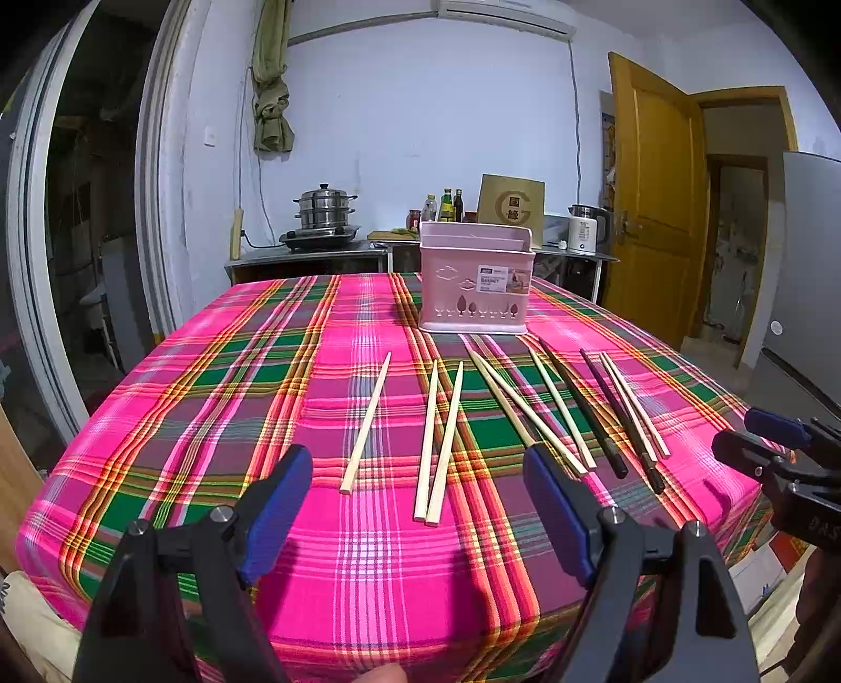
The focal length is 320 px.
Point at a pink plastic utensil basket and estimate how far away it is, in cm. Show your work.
Position in the image: (475, 275)
Opposite edges: (420, 276), (531, 278)
Apparent size = √((531 − 420)² + (278 − 276)²) = 111 px
Physical size ≈ 13.8 cm
Distance from the camera = focal length × physical size ÷ apparent size = 320 × 13.8 ÷ 111 = 39.8 cm
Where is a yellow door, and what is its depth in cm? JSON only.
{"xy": [656, 210], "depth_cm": 124.4}
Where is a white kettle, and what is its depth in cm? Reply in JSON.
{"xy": [585, 229], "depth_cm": 123.3}
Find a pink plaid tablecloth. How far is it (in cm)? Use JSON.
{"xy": [211, 399], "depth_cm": 25.9}
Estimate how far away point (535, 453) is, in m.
0.104
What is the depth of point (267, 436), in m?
0.220
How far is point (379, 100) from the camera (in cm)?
131.2
